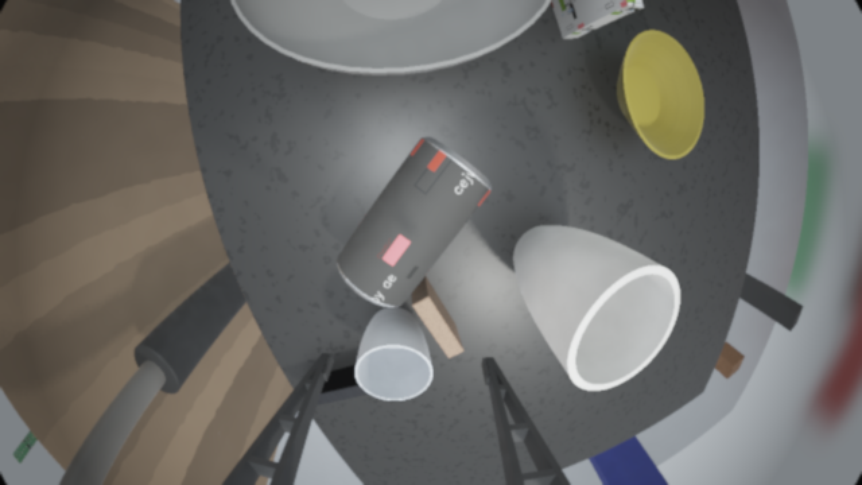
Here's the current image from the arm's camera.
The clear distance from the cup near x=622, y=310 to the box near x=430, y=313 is 0.068 m.
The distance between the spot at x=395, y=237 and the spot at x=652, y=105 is 0.309 m.
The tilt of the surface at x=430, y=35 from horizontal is 35°.
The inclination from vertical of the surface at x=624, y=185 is 90°.
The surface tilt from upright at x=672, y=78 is 34°.
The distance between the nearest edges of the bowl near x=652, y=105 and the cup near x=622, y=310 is 0.102 m.
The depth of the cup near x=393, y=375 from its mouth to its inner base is 0.066 m.
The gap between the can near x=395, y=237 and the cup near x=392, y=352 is 0.021 m.
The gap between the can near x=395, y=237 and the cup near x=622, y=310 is 0.056 m.
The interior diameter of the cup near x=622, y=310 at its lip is 0.083 m.
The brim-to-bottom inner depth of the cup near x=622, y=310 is 0.138 m.
